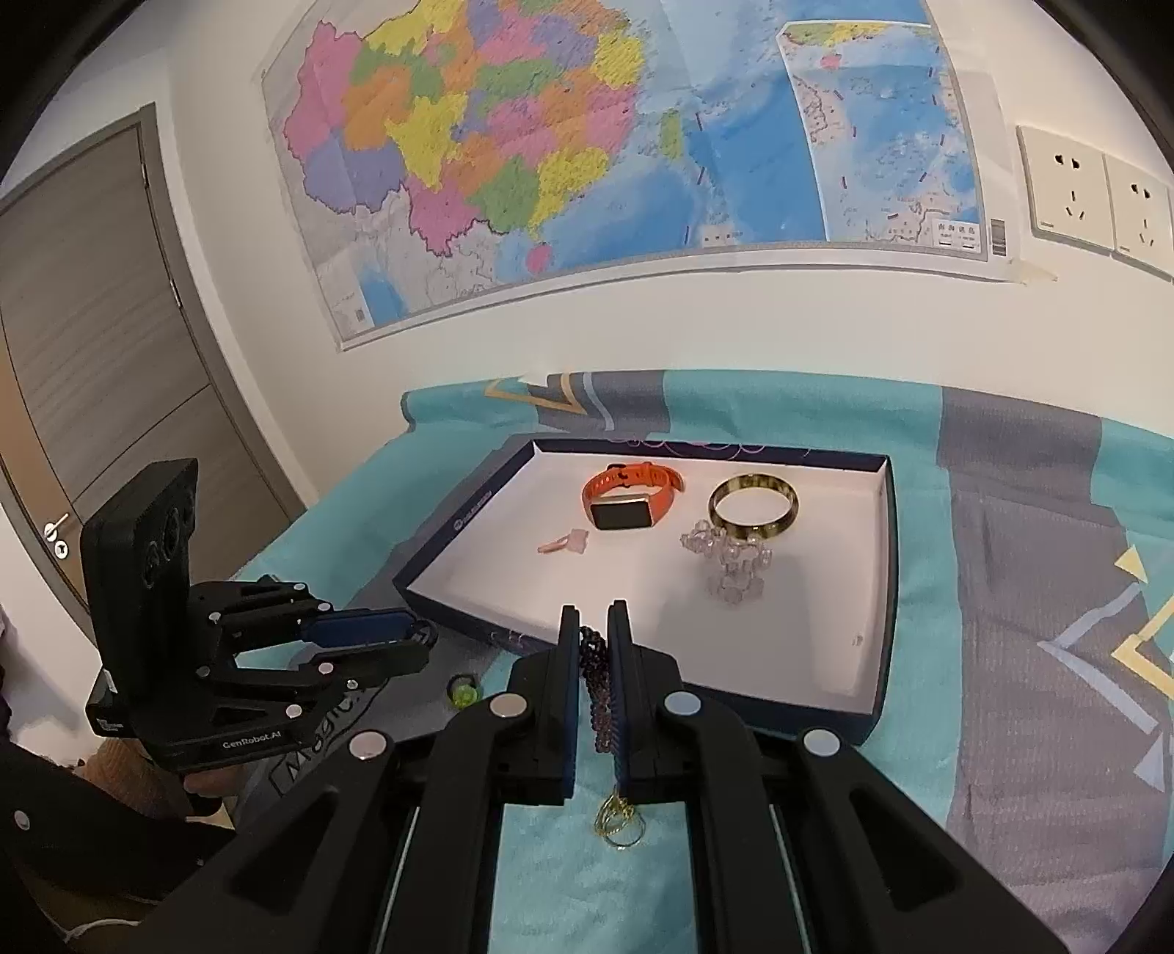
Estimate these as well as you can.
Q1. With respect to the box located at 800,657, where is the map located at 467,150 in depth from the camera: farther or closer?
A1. Farther

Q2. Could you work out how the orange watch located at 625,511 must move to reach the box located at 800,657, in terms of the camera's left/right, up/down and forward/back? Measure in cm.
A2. 8.1 cm to the right, 7.2 cm down, 10.5 cm back

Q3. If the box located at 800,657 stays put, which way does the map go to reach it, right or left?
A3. Right

